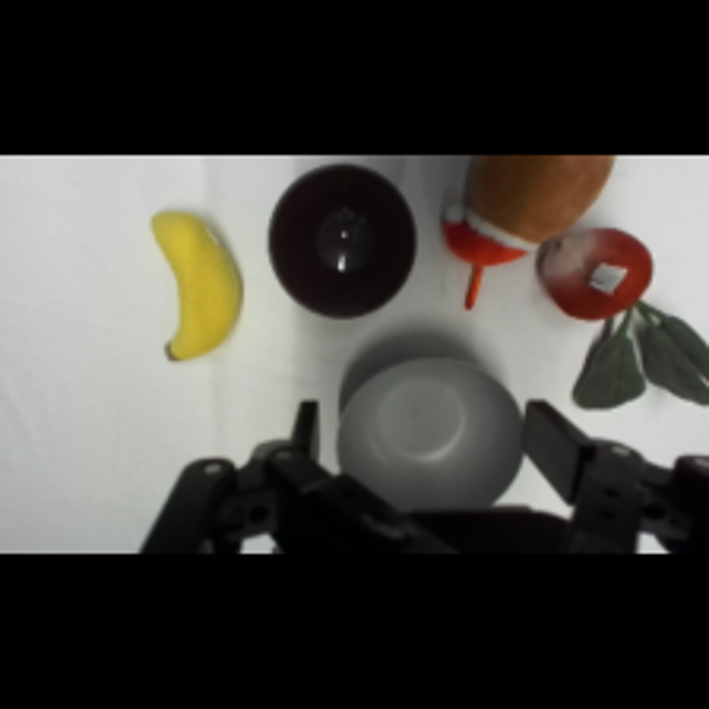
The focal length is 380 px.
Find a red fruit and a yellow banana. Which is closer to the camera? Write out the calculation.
Red fruit: pixel (593, 270), depth ≈ 30.4 cm
Yellow banana: pixel (200, 286), depth ≈ 33.7 cm
Comparison: 30.4 < 33.7
Closer to the camera: red fruit
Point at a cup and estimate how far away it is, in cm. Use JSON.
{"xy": [343, 242], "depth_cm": 32.0}
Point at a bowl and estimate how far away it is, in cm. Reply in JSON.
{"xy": [428, 432], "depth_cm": 42.0}
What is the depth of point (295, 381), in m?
0.41
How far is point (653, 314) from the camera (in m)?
0.35
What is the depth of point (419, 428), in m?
0.42
